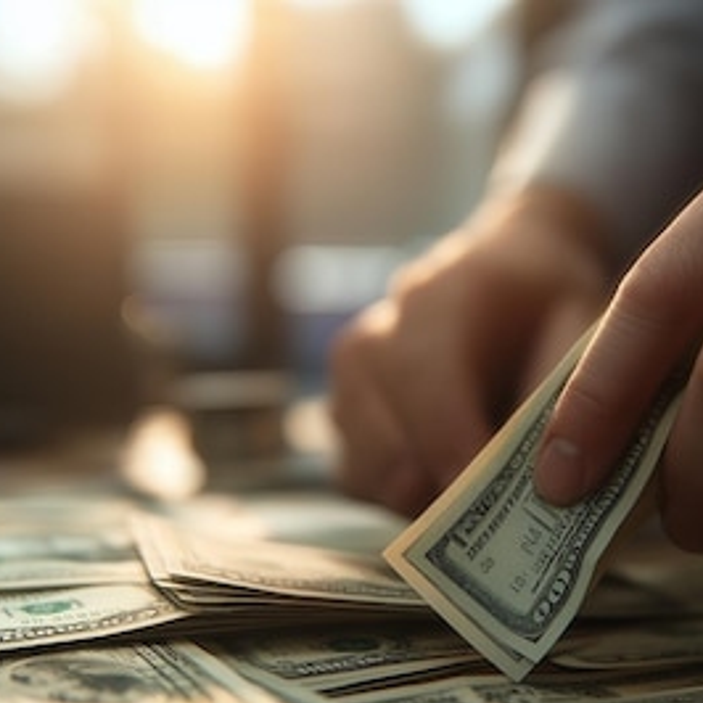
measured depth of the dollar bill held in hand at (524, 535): 18.1 inches
